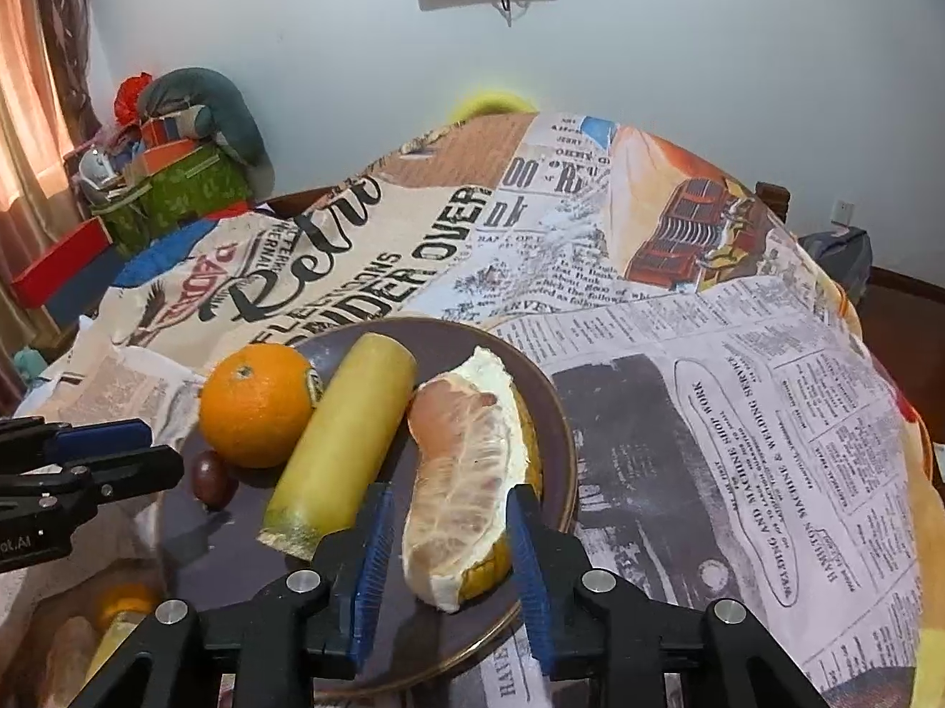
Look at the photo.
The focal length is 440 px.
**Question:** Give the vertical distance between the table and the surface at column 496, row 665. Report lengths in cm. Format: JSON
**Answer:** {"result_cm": 0.0}

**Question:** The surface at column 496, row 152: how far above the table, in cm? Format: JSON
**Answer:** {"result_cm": 2.0}

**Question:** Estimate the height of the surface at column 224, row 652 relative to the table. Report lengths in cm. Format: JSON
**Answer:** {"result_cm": 8.5}

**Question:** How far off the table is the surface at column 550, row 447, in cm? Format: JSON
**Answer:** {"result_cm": 1.7}

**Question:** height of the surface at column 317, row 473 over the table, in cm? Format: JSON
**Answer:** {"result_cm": 2.8}

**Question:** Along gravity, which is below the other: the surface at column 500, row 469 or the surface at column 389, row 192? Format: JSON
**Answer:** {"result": "surface at column 389, row 192"}

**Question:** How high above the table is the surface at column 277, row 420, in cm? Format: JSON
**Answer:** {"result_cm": 3.0}

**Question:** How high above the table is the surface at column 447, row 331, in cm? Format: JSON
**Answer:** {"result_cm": 1.7}

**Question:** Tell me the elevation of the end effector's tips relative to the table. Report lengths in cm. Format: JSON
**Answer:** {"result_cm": 4.0}

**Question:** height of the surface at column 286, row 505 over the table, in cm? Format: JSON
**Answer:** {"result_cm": 2.8}

